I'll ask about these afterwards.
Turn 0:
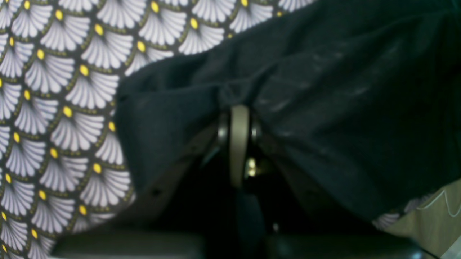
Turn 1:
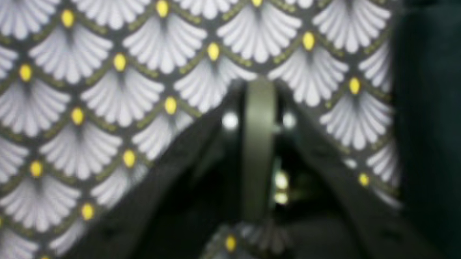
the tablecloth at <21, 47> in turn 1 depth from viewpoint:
5.4 inches
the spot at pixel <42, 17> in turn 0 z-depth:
4.8 inches
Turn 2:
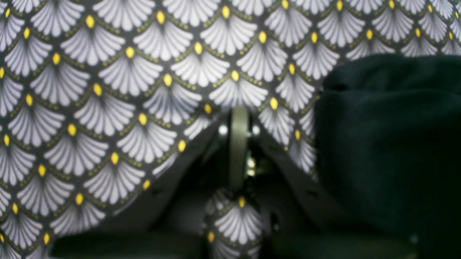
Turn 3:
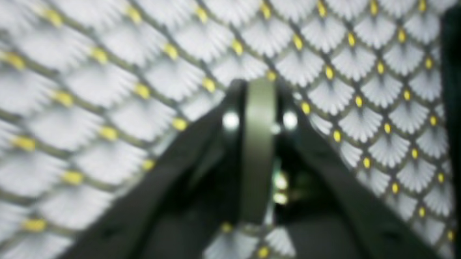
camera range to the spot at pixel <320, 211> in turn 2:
2.4 inches
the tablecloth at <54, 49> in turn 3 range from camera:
6.9 inches
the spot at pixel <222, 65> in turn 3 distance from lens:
7.6 inches
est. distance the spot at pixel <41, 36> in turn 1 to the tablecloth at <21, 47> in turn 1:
0.3 inches
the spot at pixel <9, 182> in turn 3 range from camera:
6.7 inches
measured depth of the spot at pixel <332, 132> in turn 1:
5.3 inches
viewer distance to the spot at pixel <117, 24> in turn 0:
5.0 inches
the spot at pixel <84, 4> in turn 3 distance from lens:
7.0 inches
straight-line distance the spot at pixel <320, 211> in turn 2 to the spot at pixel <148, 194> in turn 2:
2.1 inches
